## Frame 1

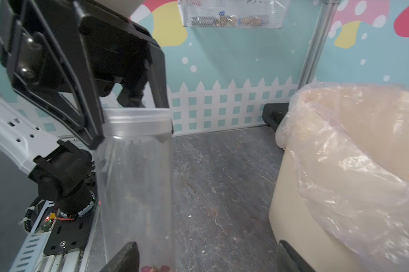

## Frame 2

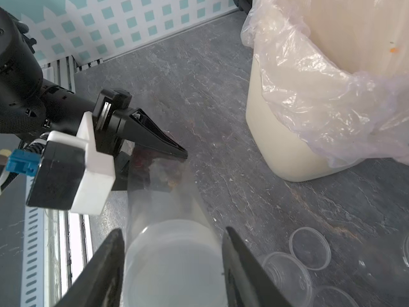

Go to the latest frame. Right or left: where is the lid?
right
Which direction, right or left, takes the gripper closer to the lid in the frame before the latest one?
left
